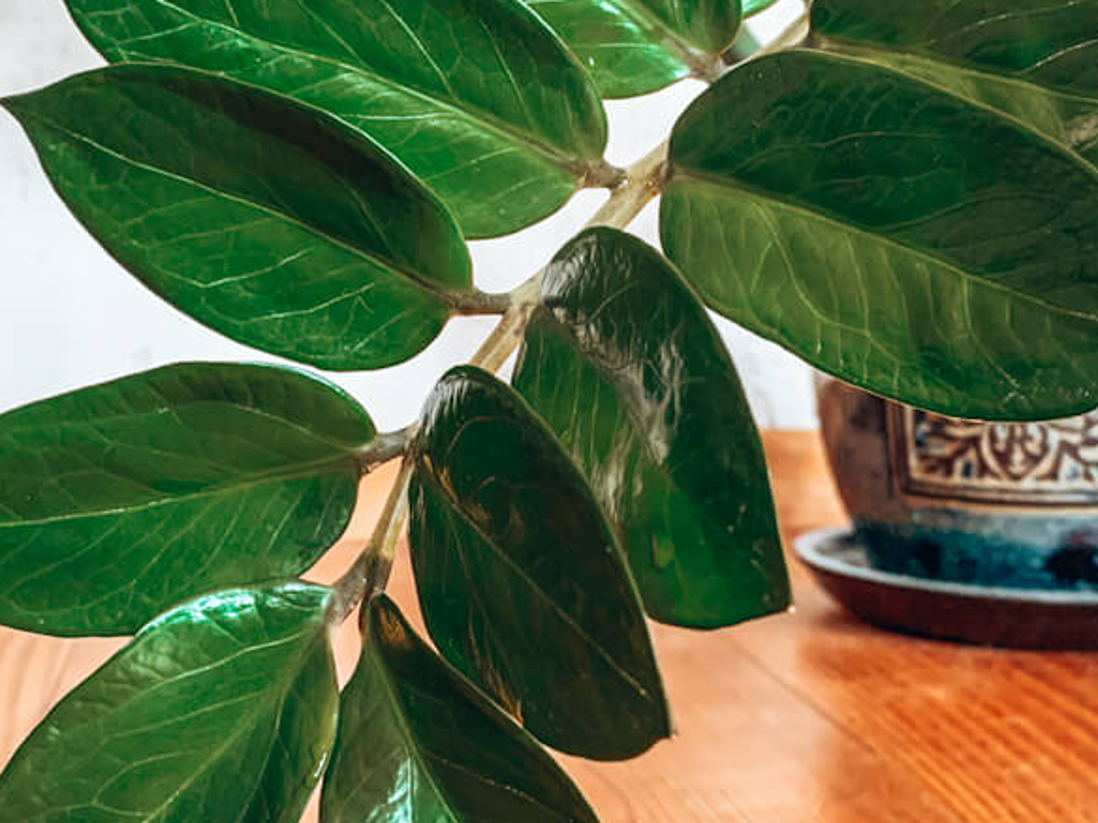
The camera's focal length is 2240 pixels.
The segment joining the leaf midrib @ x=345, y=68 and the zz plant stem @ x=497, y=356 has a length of 2.0 inches.
